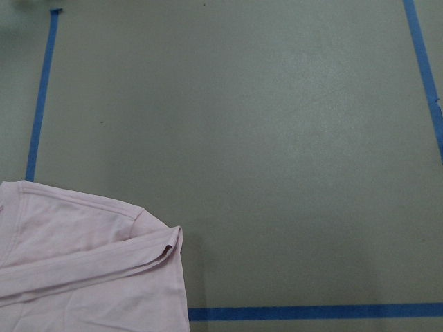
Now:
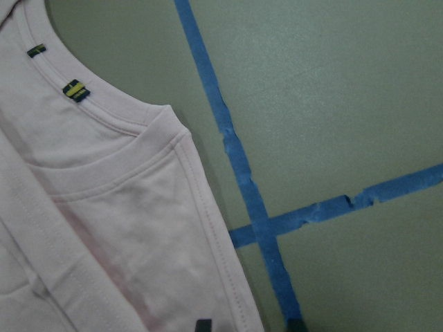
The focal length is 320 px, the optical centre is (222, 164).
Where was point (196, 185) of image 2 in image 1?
out of view
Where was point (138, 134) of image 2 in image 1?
out of view
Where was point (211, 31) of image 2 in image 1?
[43, 169]
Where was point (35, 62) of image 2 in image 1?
out of view
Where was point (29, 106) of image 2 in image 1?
out of view
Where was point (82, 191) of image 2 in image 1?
out of view
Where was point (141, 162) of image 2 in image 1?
out of view
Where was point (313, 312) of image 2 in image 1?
out of view
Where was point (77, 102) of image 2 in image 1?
out of view
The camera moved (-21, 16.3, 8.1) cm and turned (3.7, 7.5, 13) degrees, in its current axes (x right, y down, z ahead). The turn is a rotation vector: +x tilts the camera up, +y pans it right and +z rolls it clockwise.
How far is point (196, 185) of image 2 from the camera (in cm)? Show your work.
Match in image 1: out of view, so can't triangulate
Depth ≈ 18.1 cm
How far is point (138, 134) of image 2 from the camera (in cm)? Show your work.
Match in image 1: out of view, so can't triangulate
Depth ≈ 19.5 cm
